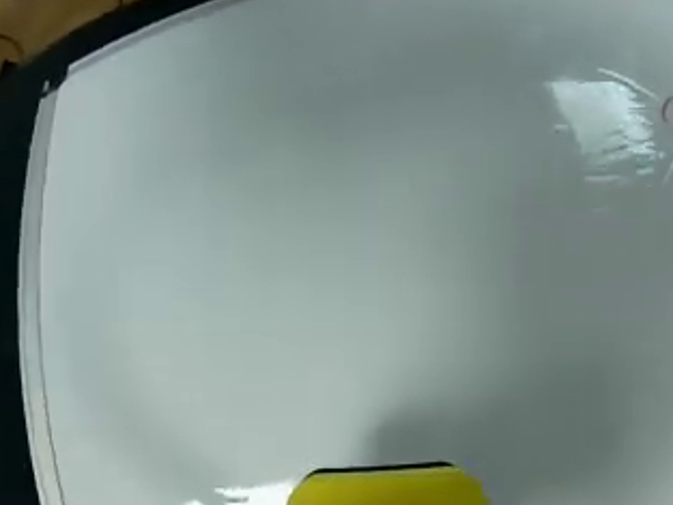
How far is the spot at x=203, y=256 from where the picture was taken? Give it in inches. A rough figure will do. That's 8 in.
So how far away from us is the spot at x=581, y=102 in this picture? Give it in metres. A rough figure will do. 0.21 m or so.
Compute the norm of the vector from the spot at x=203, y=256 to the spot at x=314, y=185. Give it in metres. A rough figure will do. About 0.06 m.
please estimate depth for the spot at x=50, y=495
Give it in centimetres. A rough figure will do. It's 17 cm away.
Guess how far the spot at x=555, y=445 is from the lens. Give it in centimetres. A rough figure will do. About 15 cm.
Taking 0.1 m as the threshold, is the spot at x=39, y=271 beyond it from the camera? Yes
